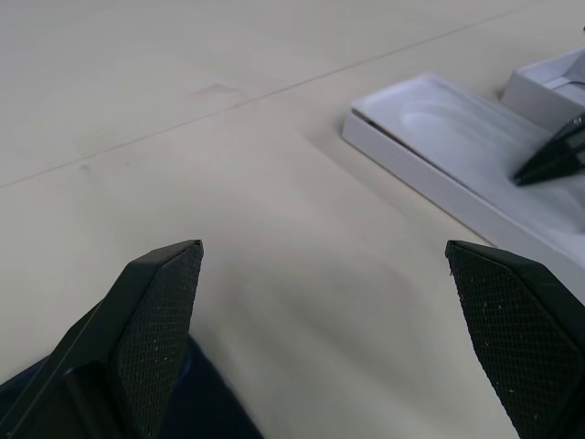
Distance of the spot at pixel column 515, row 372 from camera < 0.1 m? Yes
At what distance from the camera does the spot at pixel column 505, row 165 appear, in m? 0.230 m
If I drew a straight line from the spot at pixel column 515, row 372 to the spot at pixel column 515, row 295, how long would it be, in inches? 0.6 in
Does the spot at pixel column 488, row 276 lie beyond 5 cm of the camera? Yes
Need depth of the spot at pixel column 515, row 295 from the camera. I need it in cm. 7.1 cm
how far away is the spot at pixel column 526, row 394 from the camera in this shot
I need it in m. 0.067 m
